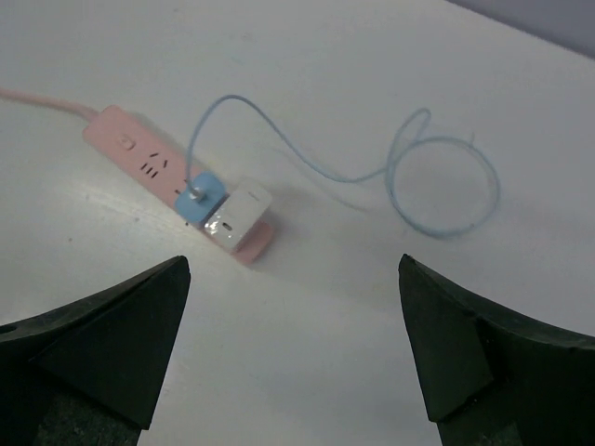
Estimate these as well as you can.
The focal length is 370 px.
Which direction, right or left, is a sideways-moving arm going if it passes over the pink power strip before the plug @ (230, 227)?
right
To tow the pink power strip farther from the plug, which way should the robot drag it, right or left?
left
